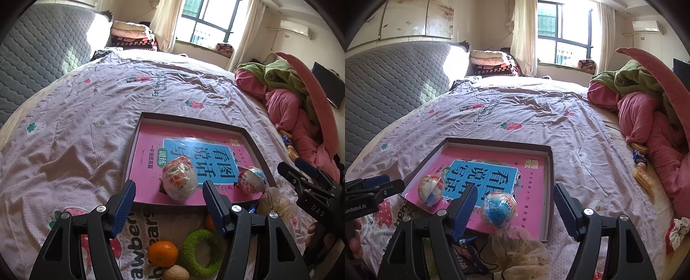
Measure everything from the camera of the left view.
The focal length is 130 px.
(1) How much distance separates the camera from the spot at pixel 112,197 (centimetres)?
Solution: 8.6 centimetres
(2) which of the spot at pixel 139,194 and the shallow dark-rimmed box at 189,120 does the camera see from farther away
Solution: The shallow dark-rimmed box at 189,120
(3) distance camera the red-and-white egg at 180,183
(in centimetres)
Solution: 17.3 centimetres
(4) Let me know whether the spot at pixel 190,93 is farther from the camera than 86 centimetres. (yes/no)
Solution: No
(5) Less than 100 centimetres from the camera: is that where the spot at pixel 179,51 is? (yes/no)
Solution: No
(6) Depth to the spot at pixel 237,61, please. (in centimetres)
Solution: 215.7 centimetres
